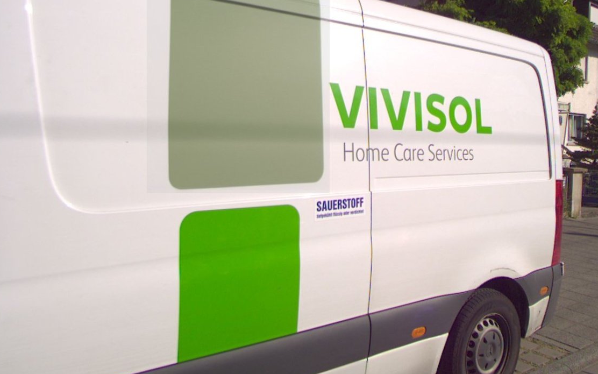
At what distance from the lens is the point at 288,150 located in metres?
2.30

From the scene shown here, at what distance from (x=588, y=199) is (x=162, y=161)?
13672mm

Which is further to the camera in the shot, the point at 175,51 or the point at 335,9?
the point at 335,9

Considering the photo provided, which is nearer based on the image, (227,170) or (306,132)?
(227,170)

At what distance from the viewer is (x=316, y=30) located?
7.96 ft

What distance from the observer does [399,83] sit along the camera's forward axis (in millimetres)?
2707

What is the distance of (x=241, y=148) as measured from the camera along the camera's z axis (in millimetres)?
2175

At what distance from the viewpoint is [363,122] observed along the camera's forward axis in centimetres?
259

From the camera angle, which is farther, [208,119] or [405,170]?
[405,170]

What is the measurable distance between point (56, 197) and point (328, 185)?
1.11 meters

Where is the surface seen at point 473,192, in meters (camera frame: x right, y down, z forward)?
(0.99, 0.03, 2.97)

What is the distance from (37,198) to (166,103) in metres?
0.53

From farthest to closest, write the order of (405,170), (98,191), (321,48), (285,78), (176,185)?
(405,170)
(321,48)
(285,78)
(176,185)
(98,191)

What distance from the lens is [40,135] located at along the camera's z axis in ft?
5.94

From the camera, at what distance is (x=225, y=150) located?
219cm

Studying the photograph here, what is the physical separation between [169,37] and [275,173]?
2.21 ft

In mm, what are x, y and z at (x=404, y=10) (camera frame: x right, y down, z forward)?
(559, -898, 2735)

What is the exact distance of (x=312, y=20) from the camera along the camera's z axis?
2.43m

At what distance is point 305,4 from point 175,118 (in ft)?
2.61

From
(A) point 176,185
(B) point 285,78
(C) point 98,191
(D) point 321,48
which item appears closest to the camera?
(C) point 98,191

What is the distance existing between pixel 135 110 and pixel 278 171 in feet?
2.06

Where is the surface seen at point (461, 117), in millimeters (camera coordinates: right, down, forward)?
(922, -378, 2946)

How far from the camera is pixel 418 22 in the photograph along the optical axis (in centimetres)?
277
